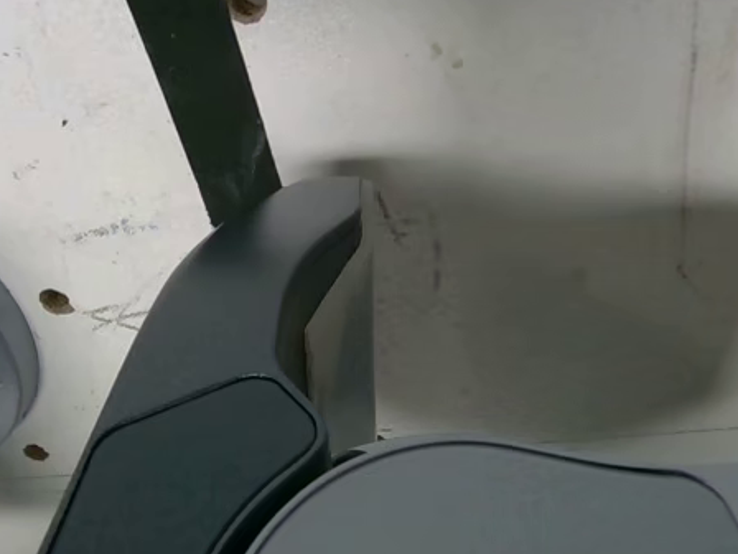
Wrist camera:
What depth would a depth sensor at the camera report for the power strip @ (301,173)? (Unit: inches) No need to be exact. There isn't a power strip in this view.
